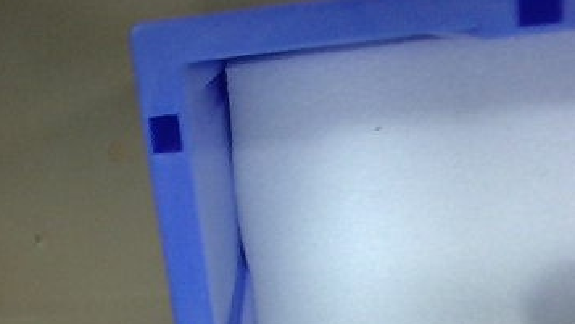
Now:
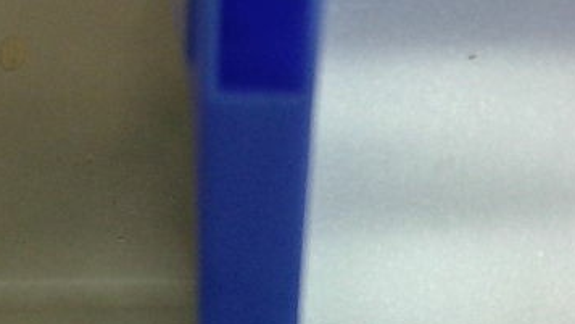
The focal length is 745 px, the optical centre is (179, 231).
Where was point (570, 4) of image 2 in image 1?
[436, 91]
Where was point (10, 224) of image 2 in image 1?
[118, 255]
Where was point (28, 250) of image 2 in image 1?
[129, 270]
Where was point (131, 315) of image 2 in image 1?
hidden
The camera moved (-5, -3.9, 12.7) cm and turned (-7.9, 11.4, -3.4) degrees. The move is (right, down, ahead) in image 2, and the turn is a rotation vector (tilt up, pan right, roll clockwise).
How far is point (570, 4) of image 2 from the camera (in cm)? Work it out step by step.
Same point in image 1: (436, 91)
Lens distortion: small
Corrected for the turn = (436, 91) rotated by (7.9, -11.4, 3.4) degrees = (295, 2)
Shift in x = 295 − 570 = -275 px
Pixels from centre = 295 − 179 = 116 px
Depth = (focal length × move right − pixels from centre × move ahead) ÷ shift = (745 × (-5) − 116 × 12.7) ÷ (-275) = (-3725 − 1473.2) ÷ (-275) = -5198.2 ÷ (-275) = 18.9 cm
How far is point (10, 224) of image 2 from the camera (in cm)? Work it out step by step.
Same point in image 1: (118, 255)
Lens distortion: small
Corrected for the turn = (118, 255) rotated by (7.9, -11.4, 3.4) degrees = (-35, 142)
Shift in y = 142 − 224 = -82 px
Pixels from centre = 142 − 231 = -89 px
Depth = (focal length × move down − pixels from centre × move ahead) ÷ shift = (745 × (-3.9) − (-89) × 12.7) ÷ (-82) = (-2905.5 − (-1130.3)) ÷ (-82) = -1775.2 ÷ (-82) = 21.6 cm
